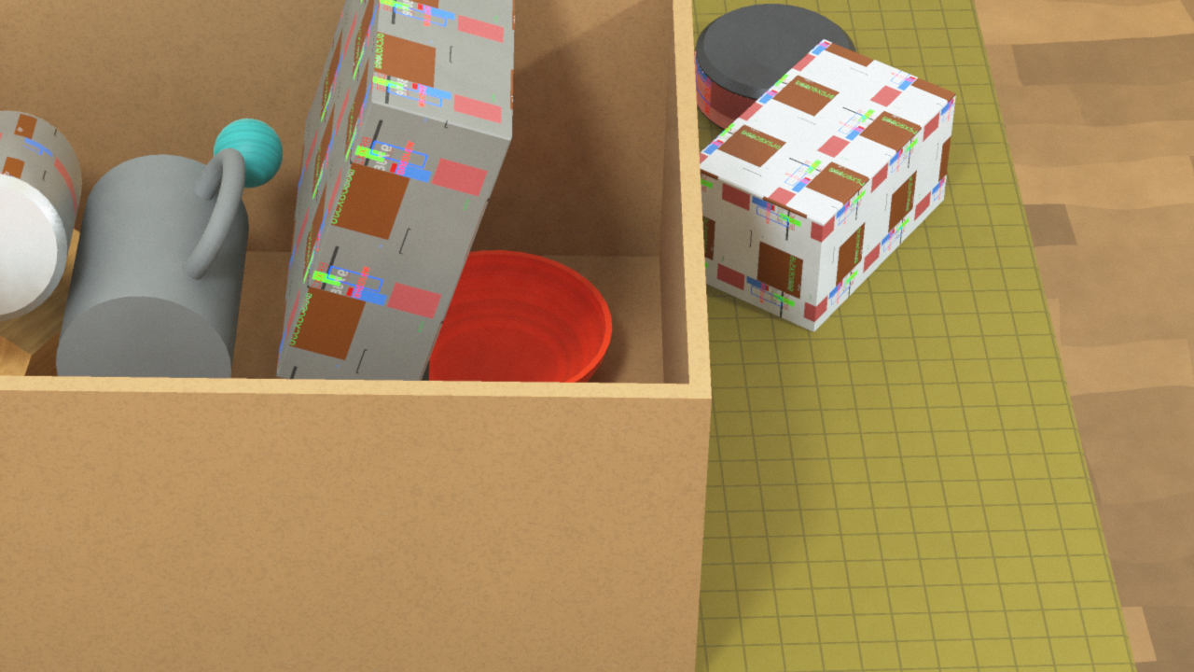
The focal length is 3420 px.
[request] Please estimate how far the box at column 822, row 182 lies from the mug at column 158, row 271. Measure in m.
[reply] About 0.35 m
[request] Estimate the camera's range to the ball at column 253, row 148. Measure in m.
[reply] About 1.55 m
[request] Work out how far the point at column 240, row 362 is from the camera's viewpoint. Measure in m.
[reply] About 1.65 m
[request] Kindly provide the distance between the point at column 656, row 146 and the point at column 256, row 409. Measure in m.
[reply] About 0.35 m
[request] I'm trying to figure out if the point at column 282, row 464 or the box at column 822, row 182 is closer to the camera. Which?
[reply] The point at column 282, row 464
